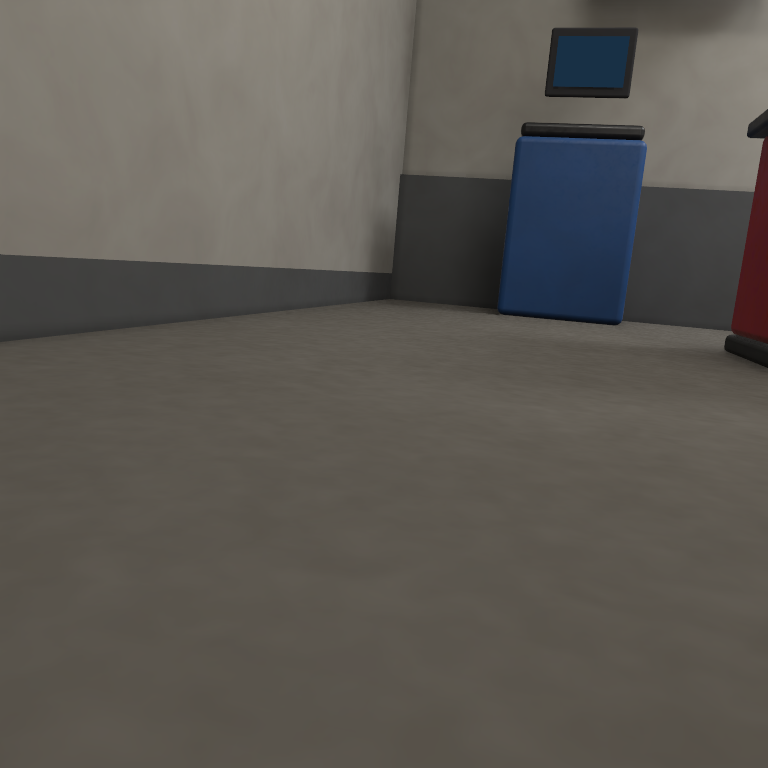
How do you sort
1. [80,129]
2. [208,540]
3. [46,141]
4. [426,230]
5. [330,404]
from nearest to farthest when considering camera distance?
[208,540] < [330,404] < [46,141] < [80,129] < [426,230]

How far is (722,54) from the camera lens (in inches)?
158.31

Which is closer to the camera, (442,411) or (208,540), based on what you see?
(208,540)

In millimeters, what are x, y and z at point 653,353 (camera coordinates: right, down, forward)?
(936, -106, 2308)

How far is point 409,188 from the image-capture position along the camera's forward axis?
14.894ft

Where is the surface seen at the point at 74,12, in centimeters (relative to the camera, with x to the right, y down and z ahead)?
(-68.6, -82.4, 147.4)

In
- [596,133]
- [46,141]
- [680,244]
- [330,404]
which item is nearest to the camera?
[330,404]

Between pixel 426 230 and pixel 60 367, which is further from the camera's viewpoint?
pixel 426 230

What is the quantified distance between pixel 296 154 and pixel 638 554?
2539mm

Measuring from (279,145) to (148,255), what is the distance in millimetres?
974

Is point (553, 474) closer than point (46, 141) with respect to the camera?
Yes

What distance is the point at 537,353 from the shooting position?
6.584 feet

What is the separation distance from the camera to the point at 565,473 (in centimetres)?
77.3

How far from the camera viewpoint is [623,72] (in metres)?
3.49

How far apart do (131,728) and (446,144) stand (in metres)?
4.58

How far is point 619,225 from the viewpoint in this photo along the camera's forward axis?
3628 millimetres

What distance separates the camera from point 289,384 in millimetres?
1181

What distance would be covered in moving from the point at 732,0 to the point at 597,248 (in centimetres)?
180.8

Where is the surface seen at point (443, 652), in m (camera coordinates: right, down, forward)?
(0.035, 0.157, 0.389)

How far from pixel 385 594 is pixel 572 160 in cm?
361.6

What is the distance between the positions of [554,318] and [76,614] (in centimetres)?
363.2

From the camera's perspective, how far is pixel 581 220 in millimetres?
3672

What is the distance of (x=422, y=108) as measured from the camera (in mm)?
4496
